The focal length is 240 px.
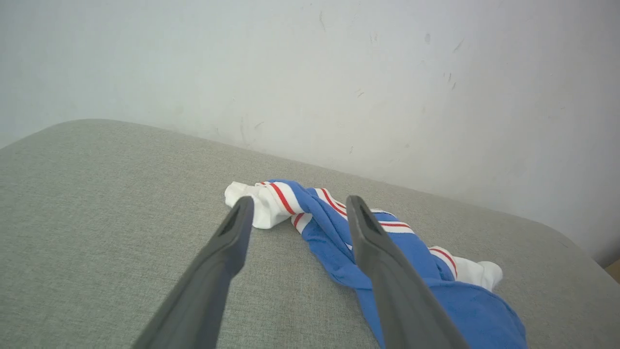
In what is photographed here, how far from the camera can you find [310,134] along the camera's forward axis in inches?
22.23

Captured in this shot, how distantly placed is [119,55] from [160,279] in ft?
1.64

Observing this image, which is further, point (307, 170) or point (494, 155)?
point (494, 155)

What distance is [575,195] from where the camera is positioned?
642mm

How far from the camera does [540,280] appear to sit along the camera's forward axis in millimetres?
330

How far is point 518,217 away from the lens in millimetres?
515

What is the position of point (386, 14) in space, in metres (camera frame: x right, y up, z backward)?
(0.142, 0.280, -0.430)

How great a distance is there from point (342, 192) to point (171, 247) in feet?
0.81

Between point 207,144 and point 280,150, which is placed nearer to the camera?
point 207,144

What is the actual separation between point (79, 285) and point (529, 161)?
85.0 cm

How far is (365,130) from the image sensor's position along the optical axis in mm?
556

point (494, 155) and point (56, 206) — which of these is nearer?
point (56, 206)

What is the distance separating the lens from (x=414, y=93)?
506mm

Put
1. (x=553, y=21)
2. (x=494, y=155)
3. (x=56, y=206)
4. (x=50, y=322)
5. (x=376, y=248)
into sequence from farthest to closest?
(x=494, y=155) > (x=553, y=21) > (x=56, y=206) > (x=50, y=322) > (x=376, y=248)

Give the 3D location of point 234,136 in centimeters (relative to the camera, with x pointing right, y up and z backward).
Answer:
(-17.4, 7.6, -57.4)

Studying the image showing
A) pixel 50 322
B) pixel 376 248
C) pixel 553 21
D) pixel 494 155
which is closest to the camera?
pixel 376 248

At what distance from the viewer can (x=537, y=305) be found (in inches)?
11.24

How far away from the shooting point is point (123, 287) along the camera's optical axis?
0.19 metres

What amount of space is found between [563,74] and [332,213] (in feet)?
1.99

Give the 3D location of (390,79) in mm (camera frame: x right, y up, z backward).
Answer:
(169, 182, -491)

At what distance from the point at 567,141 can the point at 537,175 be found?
10.5 centimetres

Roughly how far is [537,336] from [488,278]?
9.5cm

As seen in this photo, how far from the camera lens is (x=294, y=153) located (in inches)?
23.41
